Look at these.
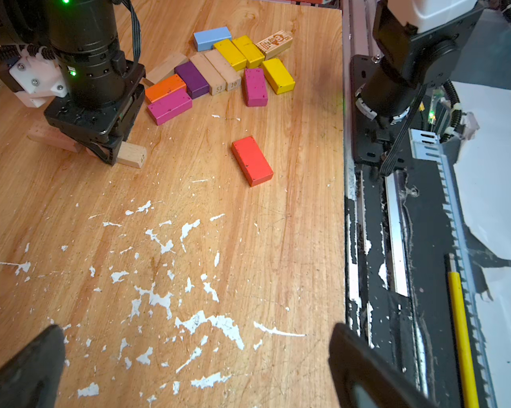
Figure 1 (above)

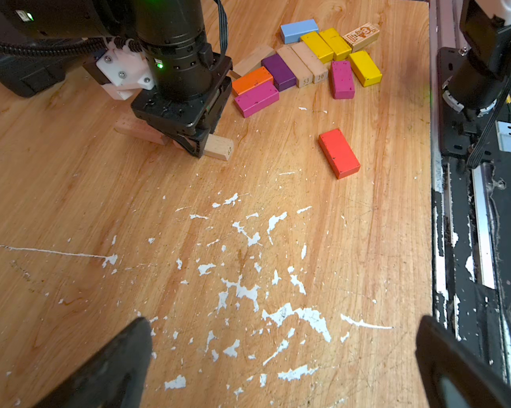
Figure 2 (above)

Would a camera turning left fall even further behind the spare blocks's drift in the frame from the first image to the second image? yes
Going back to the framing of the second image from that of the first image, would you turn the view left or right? left
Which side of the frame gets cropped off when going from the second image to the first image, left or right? left
